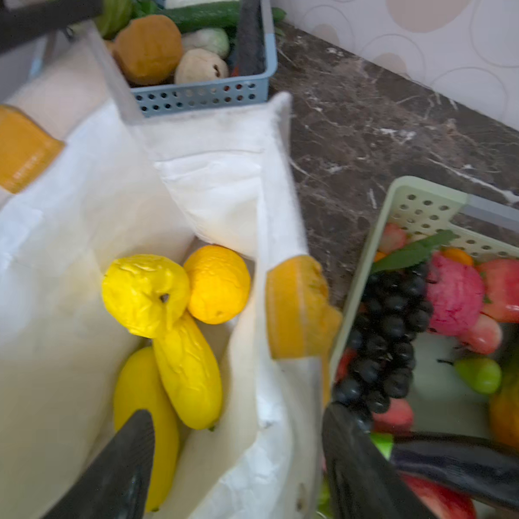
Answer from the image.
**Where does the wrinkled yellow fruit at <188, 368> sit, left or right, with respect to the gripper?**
left

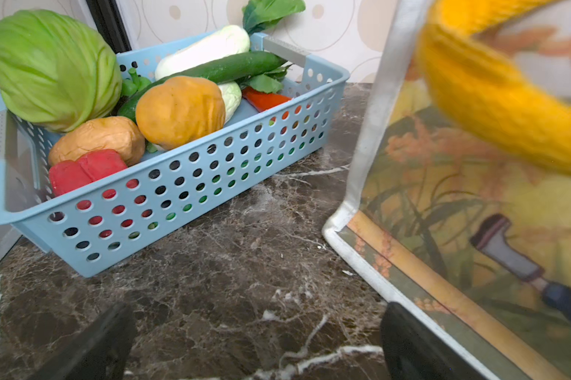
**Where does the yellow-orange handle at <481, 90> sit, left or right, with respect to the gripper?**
right

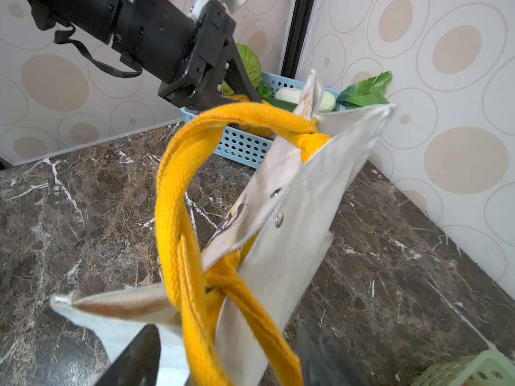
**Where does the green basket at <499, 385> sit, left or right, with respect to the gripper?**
right

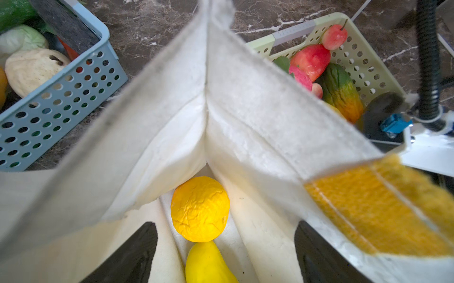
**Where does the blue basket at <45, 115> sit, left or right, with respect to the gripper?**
left

